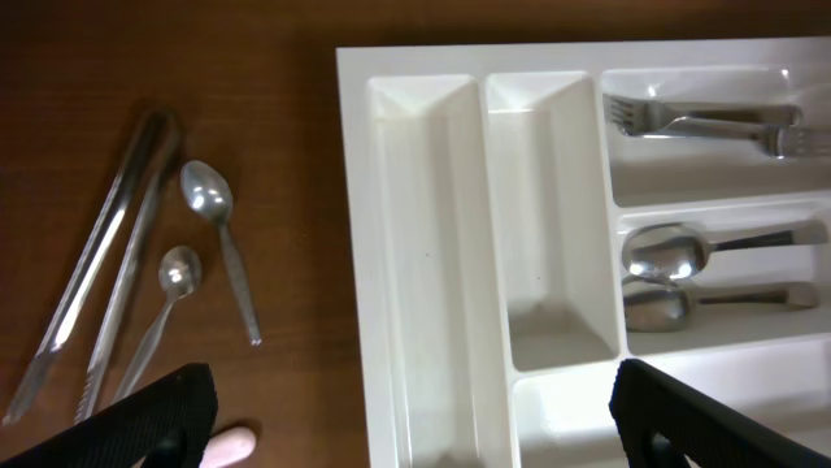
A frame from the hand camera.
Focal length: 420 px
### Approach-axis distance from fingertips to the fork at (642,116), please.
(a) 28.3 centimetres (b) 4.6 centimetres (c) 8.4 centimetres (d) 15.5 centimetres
a

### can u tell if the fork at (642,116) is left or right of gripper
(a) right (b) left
a

